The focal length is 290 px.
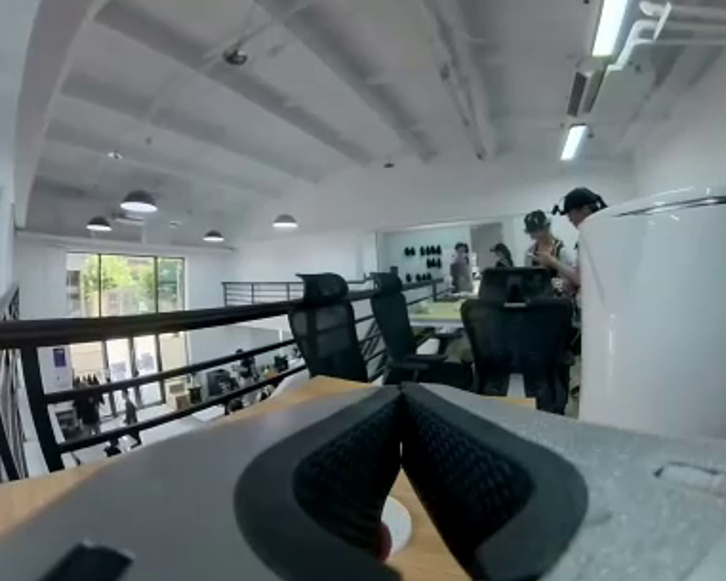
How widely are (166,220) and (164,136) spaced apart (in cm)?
246.8

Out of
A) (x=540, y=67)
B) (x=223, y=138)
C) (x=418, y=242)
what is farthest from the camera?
(x=418, y=242)

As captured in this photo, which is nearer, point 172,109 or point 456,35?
point 456,35

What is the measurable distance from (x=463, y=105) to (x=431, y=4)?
5.763 ft

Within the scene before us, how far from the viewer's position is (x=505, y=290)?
1194 mm

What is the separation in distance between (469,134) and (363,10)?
9.136 feet

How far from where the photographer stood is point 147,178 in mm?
5181

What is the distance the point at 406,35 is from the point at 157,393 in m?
9.189

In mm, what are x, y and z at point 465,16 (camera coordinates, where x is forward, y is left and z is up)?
(1822, -906, 2539)

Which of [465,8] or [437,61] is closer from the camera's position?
[465,8]

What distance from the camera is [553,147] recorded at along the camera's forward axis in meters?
4.384

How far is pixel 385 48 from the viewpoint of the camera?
251.9cm

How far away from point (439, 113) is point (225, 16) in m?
3.258

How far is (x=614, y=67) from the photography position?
1.430 meters

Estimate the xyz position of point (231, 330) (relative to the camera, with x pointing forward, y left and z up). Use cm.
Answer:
(766.0, 353.1, -113.7)

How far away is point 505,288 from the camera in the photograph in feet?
3.903

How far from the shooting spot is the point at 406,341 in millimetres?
2052

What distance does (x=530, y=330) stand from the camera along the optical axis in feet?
3.983

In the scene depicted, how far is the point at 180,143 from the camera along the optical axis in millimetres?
4294

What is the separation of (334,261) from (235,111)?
3550mm

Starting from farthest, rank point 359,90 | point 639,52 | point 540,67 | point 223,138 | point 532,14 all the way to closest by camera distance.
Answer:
point 223,138 → point 359,90 → point 540,67 → point 532,14 → point 639,52

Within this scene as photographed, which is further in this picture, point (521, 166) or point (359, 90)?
point (521, 166)

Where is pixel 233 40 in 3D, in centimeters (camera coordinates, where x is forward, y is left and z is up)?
(233.7, 153.3, 263.6)
